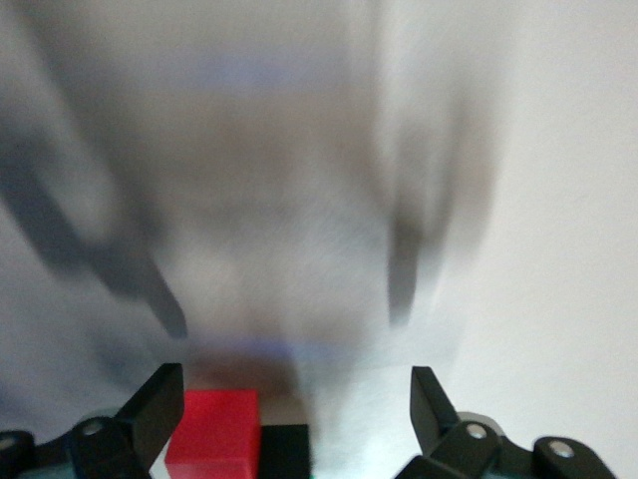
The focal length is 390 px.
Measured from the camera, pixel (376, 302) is 6.0 inches away.
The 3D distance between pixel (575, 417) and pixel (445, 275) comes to 5.4 inches.
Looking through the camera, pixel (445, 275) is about 5.7 inches away.
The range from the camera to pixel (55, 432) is 8.1 inches.
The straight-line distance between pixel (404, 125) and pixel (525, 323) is 4.2 inches.
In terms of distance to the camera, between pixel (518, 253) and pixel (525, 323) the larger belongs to pixel (525, 323).
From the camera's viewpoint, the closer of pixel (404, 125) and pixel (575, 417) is pixel (404, 125).
